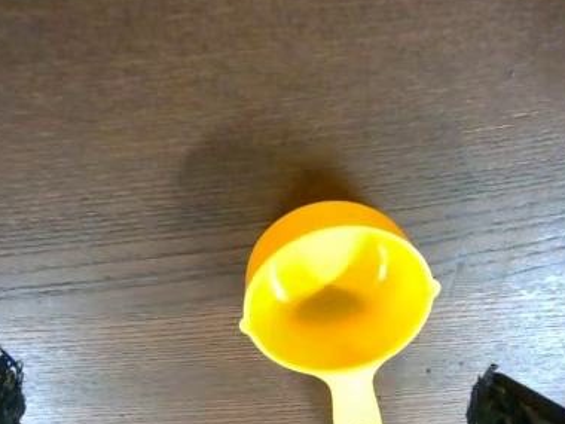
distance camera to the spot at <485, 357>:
21.5 centimetres
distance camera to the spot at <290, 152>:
17.9 centimetres
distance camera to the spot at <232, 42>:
16.6 centimetres
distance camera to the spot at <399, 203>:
18.8 centimetres
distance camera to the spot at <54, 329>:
19.8 centimetres
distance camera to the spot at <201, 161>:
17.8 centimetres
